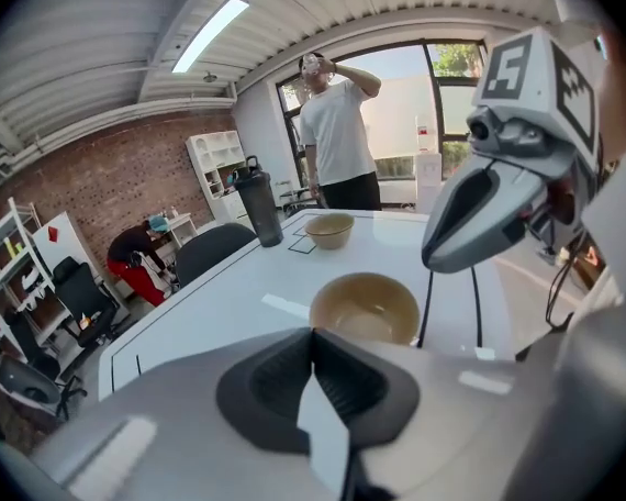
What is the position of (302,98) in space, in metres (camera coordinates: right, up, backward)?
(-0.175, 2.760, -2.344)

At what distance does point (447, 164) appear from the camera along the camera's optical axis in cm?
195.7

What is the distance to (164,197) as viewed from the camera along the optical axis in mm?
2071

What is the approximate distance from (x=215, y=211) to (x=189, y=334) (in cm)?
306.7

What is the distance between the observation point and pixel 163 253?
2.091m

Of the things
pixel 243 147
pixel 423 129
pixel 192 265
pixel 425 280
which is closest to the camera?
pixel 425 280

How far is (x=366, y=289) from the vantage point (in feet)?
0.697

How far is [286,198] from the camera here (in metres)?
3.107

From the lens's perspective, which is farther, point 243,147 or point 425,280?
point 243,147

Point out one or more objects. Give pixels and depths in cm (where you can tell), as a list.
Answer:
- white table (205, 307): 28.5 cm
- dark office chair (210, 253): 70.1 cm
- tall window (421, 97)

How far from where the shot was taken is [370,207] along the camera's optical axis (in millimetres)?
1006

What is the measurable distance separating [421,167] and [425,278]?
6.960 feet

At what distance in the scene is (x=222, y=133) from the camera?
2464 mm

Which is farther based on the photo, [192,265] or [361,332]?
[192,265]

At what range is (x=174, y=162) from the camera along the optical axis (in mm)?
2079

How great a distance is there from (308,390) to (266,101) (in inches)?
146.71

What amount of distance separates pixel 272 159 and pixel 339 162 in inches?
101.75

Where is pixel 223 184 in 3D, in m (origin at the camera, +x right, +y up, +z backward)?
(-1.697, 1.258, -2.772)
